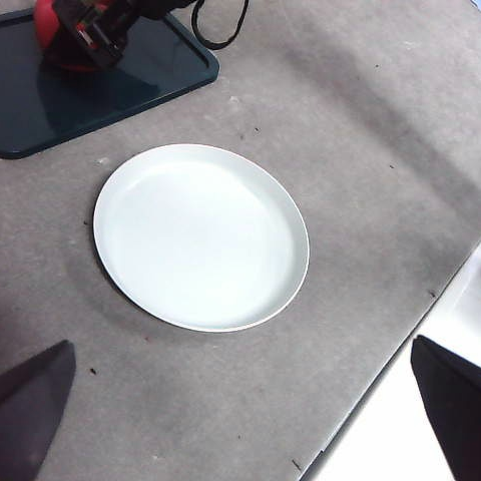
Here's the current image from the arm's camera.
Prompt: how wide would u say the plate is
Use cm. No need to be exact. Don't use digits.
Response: Nineteen centimetres

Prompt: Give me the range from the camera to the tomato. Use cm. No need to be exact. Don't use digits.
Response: Forty-one centimetres

